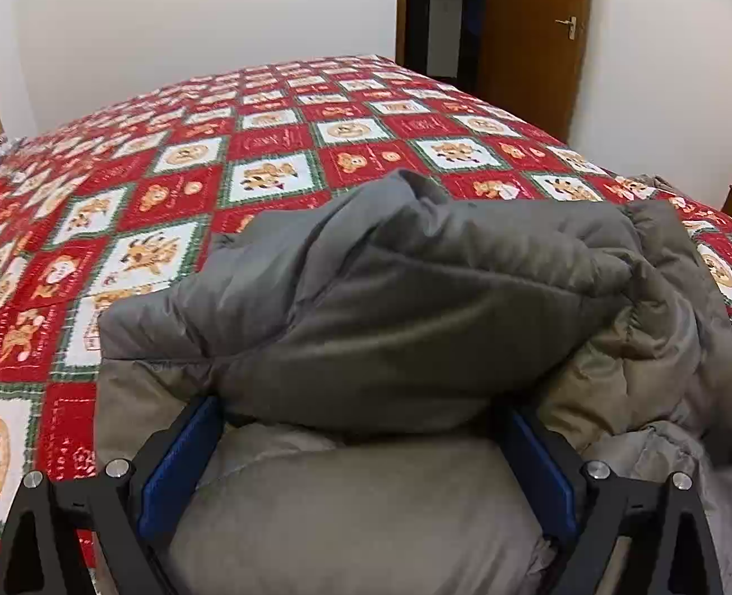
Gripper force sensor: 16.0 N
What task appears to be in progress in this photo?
The gripper appears to be folding or handling a grey padded item on a bed.
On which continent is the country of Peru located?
Peru is located in South America.
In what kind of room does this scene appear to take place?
A bedroom.
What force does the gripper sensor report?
The gripper sensor reports a force of 16.0 N.
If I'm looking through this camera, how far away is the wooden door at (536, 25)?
141.5cm.
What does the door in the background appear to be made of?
The door appears to be made of brown wood.
